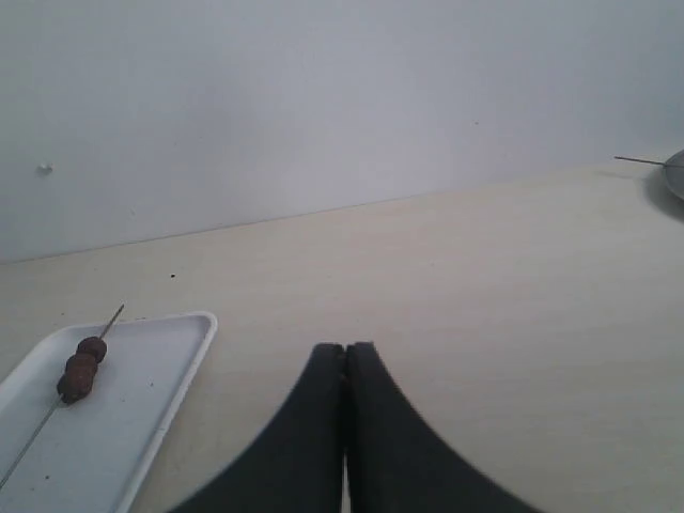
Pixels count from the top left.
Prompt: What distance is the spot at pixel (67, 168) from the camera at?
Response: I'd say 69.1cm.

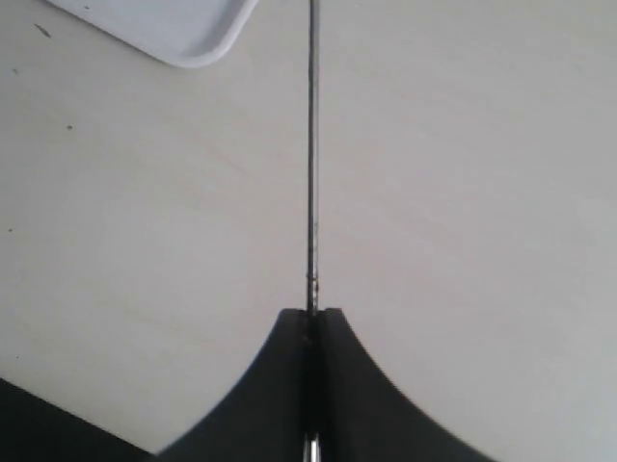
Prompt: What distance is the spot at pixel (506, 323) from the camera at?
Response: I'd say 29.0cm.

